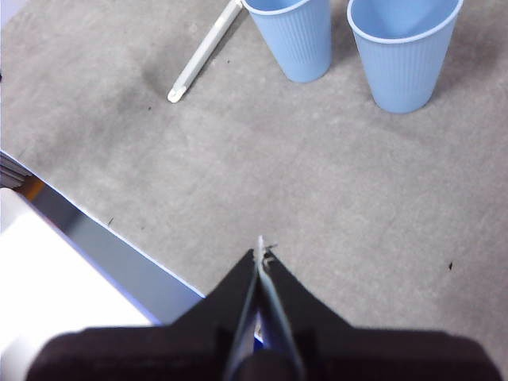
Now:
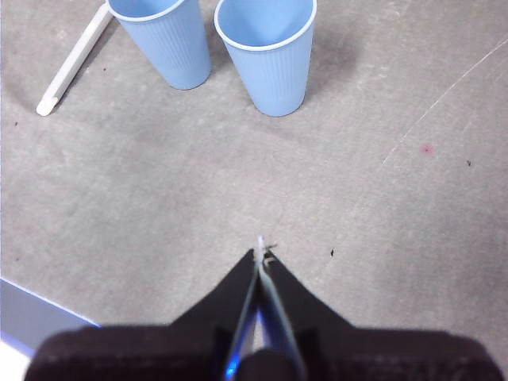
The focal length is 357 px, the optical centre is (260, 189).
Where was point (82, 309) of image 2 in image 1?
[193, 281]
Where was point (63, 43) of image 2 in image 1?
[193, 36]
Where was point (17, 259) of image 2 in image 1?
[142, 228]
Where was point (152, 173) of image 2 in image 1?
[264, 162]
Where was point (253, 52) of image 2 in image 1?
[383, 45]
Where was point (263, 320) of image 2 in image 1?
on the gripper
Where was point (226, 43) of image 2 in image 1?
[356, 34]
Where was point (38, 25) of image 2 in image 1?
[173, 19]
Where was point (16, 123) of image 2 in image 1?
[149, 108]
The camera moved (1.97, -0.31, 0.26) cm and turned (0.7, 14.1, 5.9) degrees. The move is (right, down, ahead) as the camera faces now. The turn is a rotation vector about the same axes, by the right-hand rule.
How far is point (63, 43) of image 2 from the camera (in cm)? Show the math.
Same point in image 1: (193, 36)
Lens distortion: small
Corrected for the turn = (193, 36) rotated by (-0.7, -14.1, -5.9) degrees = (79, 41)
Parallax in x = 79 − 63 = 16 px
Pixels from centre = 79 − 260 = -181 px
Depth = (focal length × move right − pixels from centre × move ahead) ÷ parallax = (357 × 1.97 − (-181) × 0.26) ÷ 16 = (703.29 − (-47.06)) ÷ 16 = 750.35 ÷ 16 = 46.9 cm
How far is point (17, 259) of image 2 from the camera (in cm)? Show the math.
Same point in image 1: (142, 228)
Lens distortion: small
Corrected for the turn = (142, 228) rotated by (-0.7, -14.1, -5.9) degrees = (39, 256)
Parallax in x = 39 − 17 = 22 px
Pixels from centre = 39 − 260 = -221 px
Depth = (focal length × move right − pixels from centre × move ahead) ÷ parallax = (357 × 1.97 − (-221) × 0.26) ÷ 22 = (703.29 − (-57.46)) ÷ 22 = 760.75 ÷ 22 = 34.6 cm
